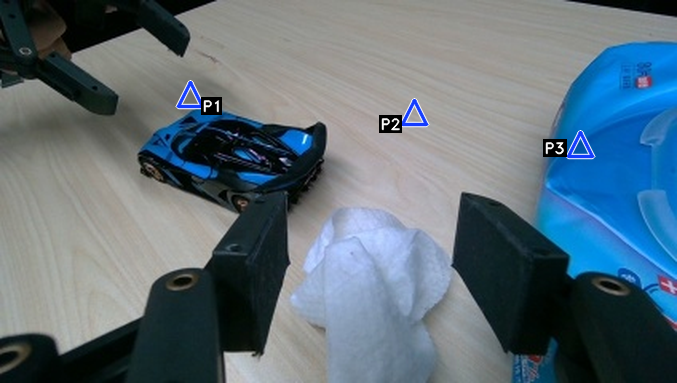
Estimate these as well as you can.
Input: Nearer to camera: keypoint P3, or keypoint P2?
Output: keypoint P3
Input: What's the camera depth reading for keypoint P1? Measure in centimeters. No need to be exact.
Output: 34
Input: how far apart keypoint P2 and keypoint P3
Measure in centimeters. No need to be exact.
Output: 14
